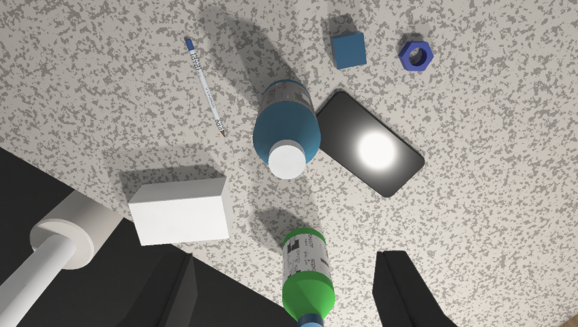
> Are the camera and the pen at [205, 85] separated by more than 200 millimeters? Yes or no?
Yes
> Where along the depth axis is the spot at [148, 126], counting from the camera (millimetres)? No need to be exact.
Approx. 459 millimeters
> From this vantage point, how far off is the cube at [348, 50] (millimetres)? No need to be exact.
Approx. 390 millimeters
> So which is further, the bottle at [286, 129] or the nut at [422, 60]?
The nut
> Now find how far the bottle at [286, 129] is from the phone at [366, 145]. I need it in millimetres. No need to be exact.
Approx. 190 millimeters
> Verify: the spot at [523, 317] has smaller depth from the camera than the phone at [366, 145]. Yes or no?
No
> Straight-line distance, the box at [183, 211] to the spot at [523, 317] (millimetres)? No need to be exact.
Approx. 592 millimeters
